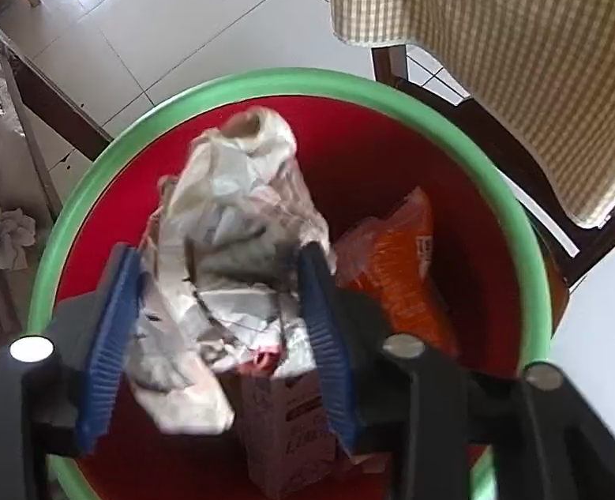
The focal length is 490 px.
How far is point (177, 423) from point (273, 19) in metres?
1.38

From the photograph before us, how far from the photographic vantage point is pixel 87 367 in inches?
3.07

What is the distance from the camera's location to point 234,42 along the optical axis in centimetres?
130.8

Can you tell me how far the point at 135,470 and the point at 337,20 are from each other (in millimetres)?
460

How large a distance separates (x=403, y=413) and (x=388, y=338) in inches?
0.68

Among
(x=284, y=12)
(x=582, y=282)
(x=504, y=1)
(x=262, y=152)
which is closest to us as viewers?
(x=262, y=152)

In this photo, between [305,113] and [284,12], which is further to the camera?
[284,12]

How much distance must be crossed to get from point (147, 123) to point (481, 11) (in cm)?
29.2

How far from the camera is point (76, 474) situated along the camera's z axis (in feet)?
0.61

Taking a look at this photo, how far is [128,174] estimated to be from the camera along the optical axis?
24.6 cm

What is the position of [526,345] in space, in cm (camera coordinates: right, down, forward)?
(8.6, 4.1, 17.5)

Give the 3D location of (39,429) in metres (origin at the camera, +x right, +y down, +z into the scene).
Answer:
(-0.040, 0.031, 0.065)

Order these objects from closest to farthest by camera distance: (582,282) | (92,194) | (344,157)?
(92,194)
(344,157)
(582,282)

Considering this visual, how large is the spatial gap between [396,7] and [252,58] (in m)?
0.90

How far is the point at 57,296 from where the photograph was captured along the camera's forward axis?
230 mm

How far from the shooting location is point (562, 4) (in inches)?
11.06

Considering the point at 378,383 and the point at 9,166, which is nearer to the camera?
the point at 378,383

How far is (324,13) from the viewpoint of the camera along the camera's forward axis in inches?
49.84

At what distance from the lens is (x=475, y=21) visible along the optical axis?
373mm

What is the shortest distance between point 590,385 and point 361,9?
85.3cm

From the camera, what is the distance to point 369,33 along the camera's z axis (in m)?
0.48

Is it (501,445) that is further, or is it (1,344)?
(1,344)

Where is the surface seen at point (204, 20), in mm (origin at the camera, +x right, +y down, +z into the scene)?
(-311, -714, 1373)
